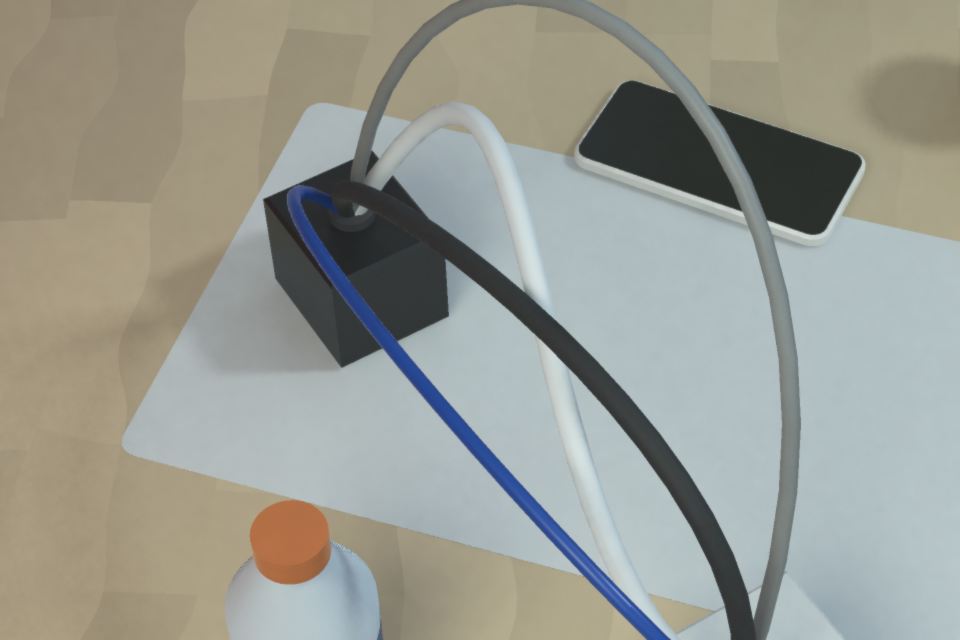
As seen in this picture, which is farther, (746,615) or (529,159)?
(529,159)

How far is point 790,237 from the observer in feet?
3.534

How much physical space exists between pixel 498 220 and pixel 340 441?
16.6cm

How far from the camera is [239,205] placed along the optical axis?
3.637 ft

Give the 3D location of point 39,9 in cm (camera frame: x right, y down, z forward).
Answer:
(-26.2, -18.5, 121.8)

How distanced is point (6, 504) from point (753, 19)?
20.21 inches

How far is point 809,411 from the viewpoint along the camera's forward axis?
1007mm

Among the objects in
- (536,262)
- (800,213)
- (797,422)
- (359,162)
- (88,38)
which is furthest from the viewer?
(88,38)

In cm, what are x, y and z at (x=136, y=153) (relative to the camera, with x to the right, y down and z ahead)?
(-19.1, -9.2, 113.7)

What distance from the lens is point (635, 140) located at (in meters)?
1.120

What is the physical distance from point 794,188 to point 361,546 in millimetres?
313

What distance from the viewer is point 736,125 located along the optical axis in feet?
3.693

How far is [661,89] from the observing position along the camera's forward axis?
45.11 inches

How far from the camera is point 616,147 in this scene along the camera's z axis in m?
1.117

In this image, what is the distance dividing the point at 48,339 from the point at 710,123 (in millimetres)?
442

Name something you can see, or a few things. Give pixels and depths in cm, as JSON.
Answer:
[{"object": "phone", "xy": [691, 174], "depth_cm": 110.2}]

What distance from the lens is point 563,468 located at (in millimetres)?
989

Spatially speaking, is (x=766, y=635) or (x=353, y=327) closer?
(x=766, y=635)
